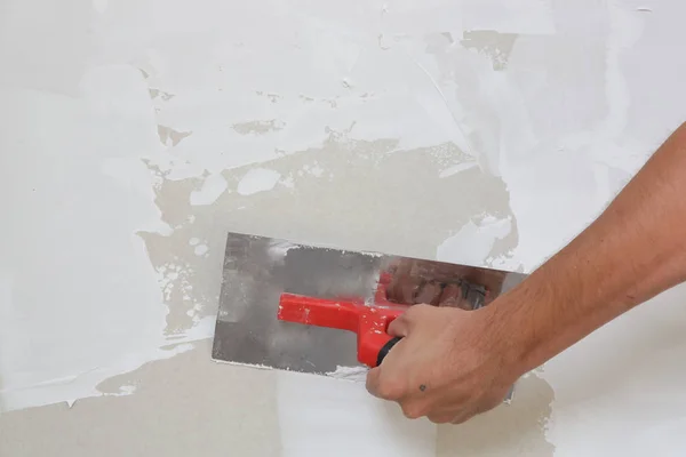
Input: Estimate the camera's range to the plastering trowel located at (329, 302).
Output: 82.5 centimetres
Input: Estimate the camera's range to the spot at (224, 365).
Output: 86.7 centimetres
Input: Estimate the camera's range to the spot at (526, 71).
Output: 89.9 centimetres
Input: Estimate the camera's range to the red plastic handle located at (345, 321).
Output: 82.0 centimetres
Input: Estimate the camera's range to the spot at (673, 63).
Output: 90.3 centimetres
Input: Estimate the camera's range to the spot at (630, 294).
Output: 66.5 centimetres
